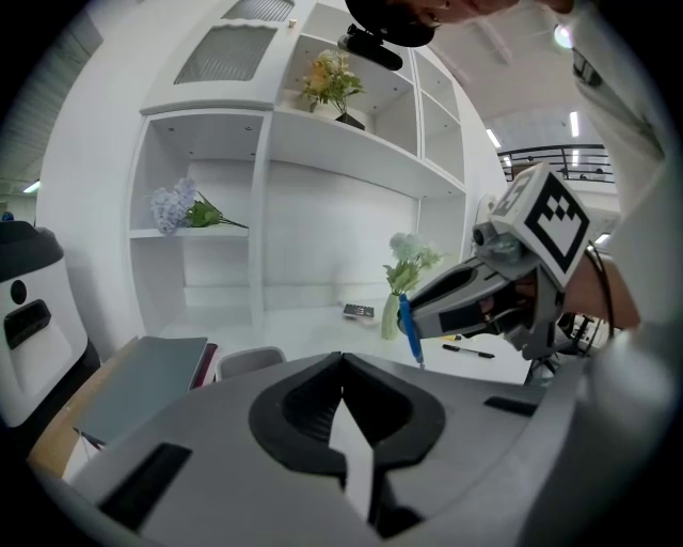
What distance separates the surface at (239, 232) from the surface at (428, 229) (centimetres)? 73.7 centimetres
Say the depth of the surface at (298, 345). (Unit: centimetres) 35.8 centimetres
camera to the surface at (483, 200) distance pls
(Unit: centimetres) 99.8 centimetres
How far away from the viewer does the surface at (427, 165) sit (centimetres)? 39.3 centimetres
